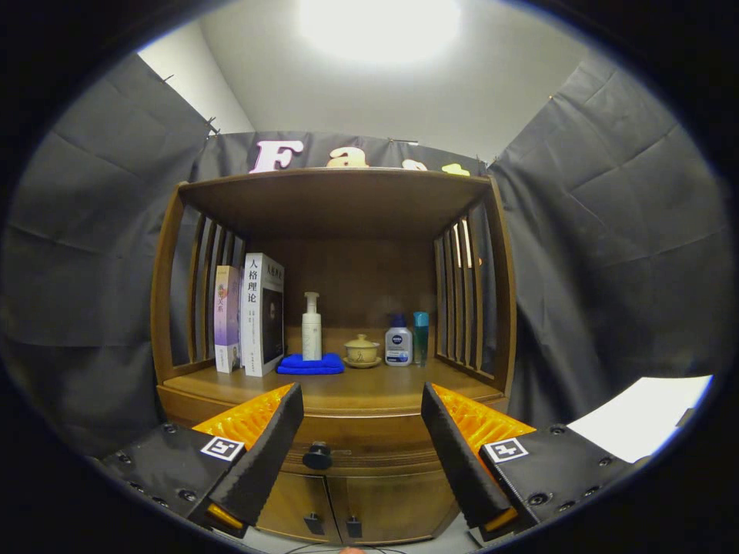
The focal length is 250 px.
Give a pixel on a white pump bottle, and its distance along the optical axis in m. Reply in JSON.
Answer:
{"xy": [311, 327], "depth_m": 0.531}

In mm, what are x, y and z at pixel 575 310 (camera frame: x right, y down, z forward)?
(832, 143, 758)

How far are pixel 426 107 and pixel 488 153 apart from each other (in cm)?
67.1

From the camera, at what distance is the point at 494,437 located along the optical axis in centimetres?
7.3

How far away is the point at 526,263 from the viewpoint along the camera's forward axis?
1077 mm

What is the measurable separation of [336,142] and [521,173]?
107.3 cm

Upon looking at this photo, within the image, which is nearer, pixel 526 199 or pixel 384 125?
pixel 526 199

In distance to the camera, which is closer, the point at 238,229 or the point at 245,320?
the point at 245,320

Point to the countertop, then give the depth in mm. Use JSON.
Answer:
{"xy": [364, 388], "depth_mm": 379}

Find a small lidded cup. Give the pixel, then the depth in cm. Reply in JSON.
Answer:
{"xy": [362, 351], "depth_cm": 51.4}

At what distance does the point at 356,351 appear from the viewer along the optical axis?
0.52 meters

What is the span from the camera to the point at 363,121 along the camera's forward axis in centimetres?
171.5

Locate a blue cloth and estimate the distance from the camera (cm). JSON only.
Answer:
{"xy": [310, 364], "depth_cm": 46.4}

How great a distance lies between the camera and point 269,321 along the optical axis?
0.48m

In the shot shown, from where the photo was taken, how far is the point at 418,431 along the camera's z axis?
264 millimetres

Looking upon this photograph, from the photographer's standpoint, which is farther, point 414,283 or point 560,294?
point 560,294

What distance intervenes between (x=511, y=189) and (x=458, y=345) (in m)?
1.28

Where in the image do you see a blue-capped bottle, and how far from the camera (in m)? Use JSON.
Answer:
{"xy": [399, 342], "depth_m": 0.542}

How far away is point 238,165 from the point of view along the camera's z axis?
1.03 metres

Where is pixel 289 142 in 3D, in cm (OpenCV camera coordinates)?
(-43.0, -83.4, 112.7)

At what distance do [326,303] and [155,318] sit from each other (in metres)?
0.43

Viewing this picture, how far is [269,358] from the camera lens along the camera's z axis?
1.484 ft
